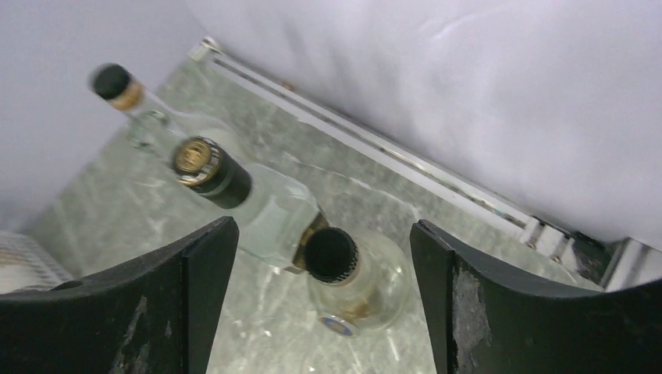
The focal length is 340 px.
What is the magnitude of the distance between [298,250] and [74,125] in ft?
1.533

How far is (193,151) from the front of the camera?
7.00 inches

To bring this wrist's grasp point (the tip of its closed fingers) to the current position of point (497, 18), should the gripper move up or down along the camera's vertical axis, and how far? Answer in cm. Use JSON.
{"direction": "up", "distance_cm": 14.1}

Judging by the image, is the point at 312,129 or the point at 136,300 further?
the point at 312,129

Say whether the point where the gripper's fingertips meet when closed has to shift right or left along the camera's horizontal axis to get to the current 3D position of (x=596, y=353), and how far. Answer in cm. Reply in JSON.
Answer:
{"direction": "right", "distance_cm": 4.3}

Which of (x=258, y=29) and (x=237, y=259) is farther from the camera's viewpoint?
(x=258, y=29)

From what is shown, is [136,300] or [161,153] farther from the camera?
[161,153]

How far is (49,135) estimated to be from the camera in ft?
1.631

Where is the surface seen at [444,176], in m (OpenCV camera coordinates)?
(0.146, -0.012, 0.460)

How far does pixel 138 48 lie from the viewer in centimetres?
53.7

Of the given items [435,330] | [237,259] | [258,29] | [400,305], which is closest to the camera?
[435,330]

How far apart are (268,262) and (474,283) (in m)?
0.215

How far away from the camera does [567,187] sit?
358mm

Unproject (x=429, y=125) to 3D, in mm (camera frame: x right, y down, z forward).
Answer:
(115, -75, 421)

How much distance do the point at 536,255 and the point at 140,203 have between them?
0.546m

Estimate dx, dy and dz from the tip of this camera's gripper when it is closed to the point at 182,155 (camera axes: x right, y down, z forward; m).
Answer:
(-0.076, -0.035, 0.029)

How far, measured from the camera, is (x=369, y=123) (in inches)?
20.36

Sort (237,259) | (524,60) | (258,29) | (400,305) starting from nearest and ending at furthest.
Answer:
(524,60) → (400,305) → (237,259) → (258,29)

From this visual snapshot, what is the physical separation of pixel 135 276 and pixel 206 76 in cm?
57.2

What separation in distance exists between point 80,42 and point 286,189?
0.441 metres

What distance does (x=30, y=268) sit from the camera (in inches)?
17.41

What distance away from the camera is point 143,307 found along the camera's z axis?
7.8 cm

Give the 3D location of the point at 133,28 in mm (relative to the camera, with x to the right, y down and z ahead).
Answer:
(-313, -242, 517)

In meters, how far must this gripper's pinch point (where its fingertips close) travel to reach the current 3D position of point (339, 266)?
0.033

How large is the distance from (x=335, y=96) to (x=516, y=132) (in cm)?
26.4

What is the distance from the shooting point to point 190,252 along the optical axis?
0.104 meters

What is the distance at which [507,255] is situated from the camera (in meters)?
0.391
